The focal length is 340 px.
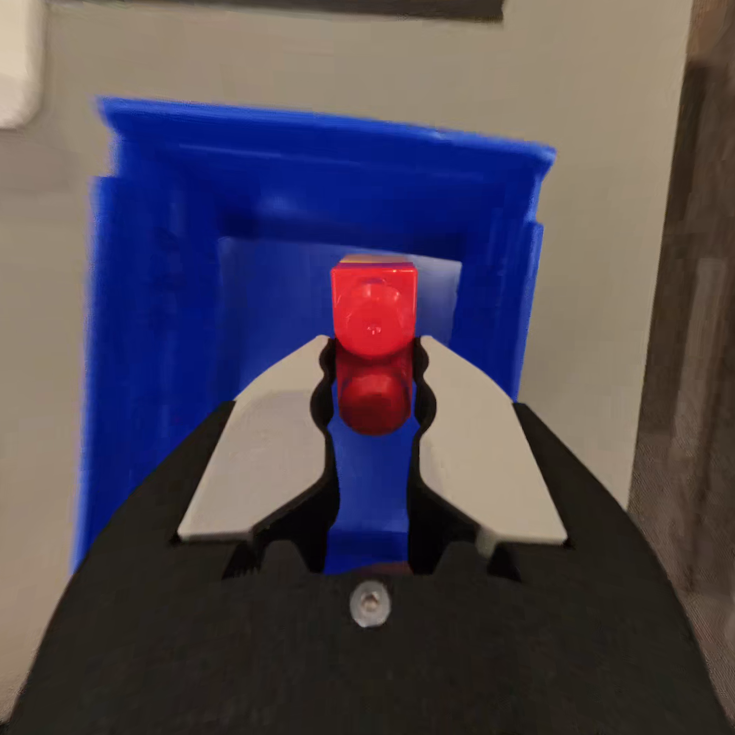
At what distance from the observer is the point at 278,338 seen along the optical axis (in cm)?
26.7

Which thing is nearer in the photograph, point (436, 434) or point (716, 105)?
point (436, 434)

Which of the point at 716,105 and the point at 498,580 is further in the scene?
the point at 716,105

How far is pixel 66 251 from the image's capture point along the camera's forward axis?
26.7cm

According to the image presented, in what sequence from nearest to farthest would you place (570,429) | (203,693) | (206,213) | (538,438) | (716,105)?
(203,693)
(538,438)
(206,213)
(570,429)
(716,105)

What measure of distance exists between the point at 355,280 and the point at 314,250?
0.510ft

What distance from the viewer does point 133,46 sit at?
0.835 ft

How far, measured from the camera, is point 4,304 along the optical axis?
27.1 centimetres

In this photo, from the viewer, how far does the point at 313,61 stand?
25.1 cm

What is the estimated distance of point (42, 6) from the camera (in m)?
0.254

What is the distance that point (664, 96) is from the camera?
9.63 inches

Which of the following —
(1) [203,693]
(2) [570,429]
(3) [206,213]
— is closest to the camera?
(1) [203,693]

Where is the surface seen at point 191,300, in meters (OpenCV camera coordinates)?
(-0.118, -0.045, 0.233)

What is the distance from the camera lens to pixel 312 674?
0.043 m

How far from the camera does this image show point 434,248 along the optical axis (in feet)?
0.847

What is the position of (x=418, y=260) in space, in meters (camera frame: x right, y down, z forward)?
(0.039, -0.082, 0.260)

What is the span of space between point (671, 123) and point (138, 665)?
39.0cm

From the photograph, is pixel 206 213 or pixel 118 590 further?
pixel 206 213

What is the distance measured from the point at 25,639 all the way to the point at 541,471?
1.446ft

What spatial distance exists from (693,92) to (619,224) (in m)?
1.104

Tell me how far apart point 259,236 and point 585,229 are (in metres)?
0.247

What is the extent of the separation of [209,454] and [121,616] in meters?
0.031

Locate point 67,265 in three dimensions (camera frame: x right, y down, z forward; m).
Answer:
(-0.230, -0.079, 0.268)
